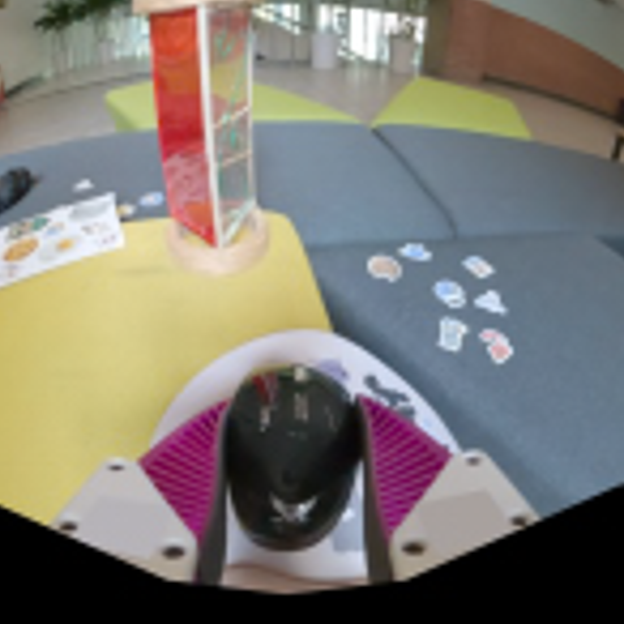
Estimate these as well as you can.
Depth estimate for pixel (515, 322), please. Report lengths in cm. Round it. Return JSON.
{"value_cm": 37}

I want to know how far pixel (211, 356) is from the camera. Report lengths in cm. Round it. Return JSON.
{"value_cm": 27}

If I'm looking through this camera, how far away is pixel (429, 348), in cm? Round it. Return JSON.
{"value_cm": 35}

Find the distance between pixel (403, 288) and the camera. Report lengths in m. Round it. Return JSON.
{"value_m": 0.40}

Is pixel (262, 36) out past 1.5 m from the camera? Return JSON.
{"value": true}

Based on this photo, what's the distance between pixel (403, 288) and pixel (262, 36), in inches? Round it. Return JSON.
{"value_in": 183}

